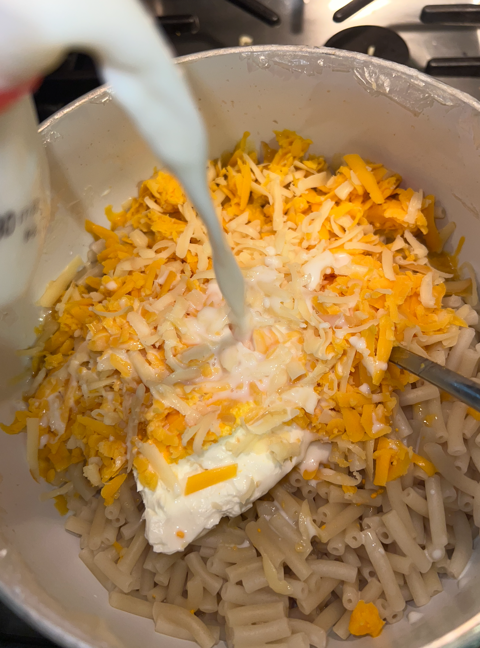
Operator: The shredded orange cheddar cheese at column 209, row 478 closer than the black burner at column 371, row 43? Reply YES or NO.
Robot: YES
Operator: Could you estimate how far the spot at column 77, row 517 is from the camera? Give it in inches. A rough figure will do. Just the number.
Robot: 15
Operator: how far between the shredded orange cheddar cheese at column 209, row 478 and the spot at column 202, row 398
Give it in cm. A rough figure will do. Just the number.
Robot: 4
